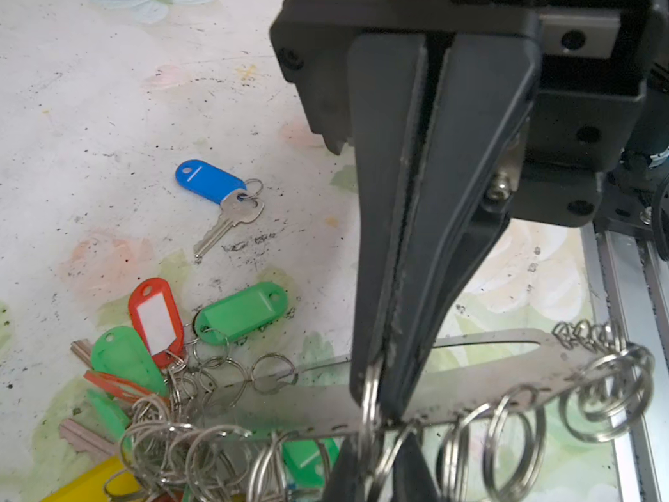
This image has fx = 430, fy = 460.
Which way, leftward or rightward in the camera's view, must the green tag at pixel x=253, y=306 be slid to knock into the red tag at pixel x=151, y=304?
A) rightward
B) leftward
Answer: B
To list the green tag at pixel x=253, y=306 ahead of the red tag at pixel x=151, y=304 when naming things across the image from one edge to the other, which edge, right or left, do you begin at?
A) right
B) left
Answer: A
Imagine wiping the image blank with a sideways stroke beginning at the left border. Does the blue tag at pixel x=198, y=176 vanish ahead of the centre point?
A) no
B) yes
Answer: B
